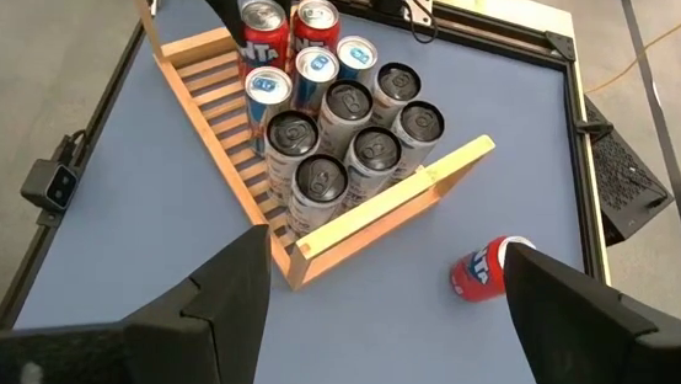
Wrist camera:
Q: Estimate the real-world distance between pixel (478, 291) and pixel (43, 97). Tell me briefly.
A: 170.6 cm
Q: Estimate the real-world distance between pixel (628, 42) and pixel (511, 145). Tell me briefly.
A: 226.7 cm
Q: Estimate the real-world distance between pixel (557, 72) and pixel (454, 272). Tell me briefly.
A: 50.2 cm
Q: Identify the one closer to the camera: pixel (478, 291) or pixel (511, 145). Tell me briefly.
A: That would be pixel (478, 291).
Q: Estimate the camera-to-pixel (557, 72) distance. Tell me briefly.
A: 76.0 cm, roughly.
